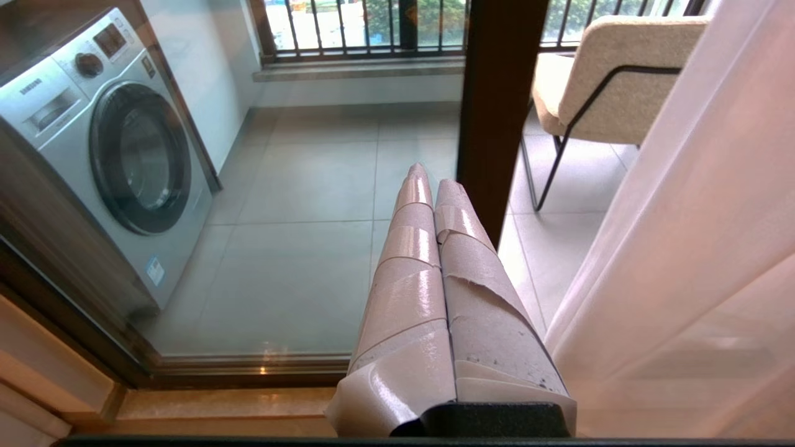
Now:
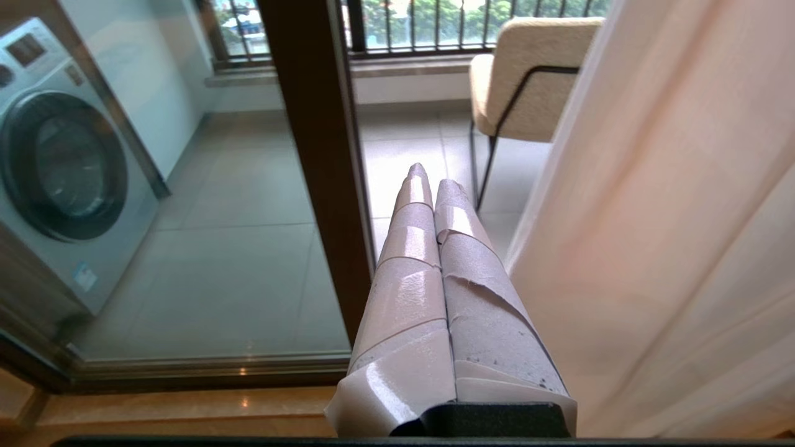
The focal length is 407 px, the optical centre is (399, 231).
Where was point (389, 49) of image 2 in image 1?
[441, 47]
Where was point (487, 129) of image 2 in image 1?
[555, 129]
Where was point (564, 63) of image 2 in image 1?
[651, 63]
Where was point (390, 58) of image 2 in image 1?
[442, 56]
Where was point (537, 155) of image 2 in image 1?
[591, 156]
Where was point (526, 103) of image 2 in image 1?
[604, 103]
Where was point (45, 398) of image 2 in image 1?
[123, 392]
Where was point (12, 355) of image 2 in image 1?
[100, 348]
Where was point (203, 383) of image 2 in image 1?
[283, 381]
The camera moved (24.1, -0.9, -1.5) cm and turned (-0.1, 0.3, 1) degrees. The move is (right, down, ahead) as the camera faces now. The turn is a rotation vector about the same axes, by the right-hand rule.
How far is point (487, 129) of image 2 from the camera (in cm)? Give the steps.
Same point in image 1: (555, 129)
Lens distortion: small
Corrected for the turn = (555, 129) rotated by (0.1, -0.3, -1) degrees = (551, 126)
Parallax in x = 551 - 487 = 64 px
Pixels from centre = 551 - 399 = 152 px
Depth = (focal length · move right - pixels from centre · move ahead) / parallax = (407 · 24.1 - 152 · (-1.5)) / 64 = (9808.7 - (-228)) / 64 = 10036.7 / 64 = 156.8 cm
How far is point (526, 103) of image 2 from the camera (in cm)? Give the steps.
Same point in image 1: (604, 103)
Lens distortion: small
Corrected for the turn = (604, 103) rotated by (0.1, -0.3, -1) degrees = (599, 99)
Parallax in x = 599 - 526 = 73 px
Pixels from centre = 599 - 399 = 200 px
Depth = (focal length · move right - pixels from centre · move ahead) / parallax = (407 · 24.1 - 200 · (-1.5)) / 73 = (9808.7 - (-300)) / 73 = 10108.7 / 73 = 138.5 cm
